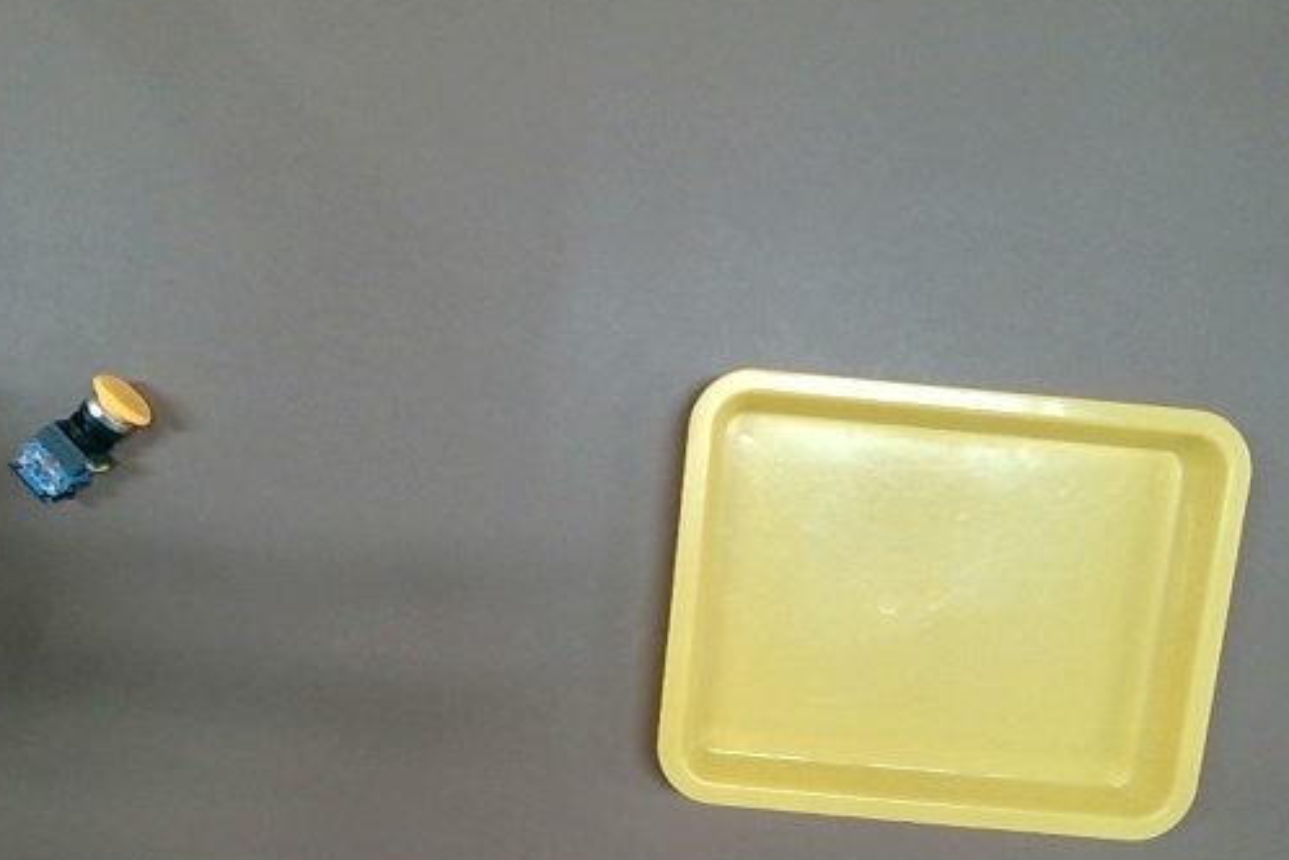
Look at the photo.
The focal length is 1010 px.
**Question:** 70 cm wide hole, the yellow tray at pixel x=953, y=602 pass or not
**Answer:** Yes.

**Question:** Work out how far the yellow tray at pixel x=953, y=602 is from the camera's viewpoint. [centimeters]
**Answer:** 62.7

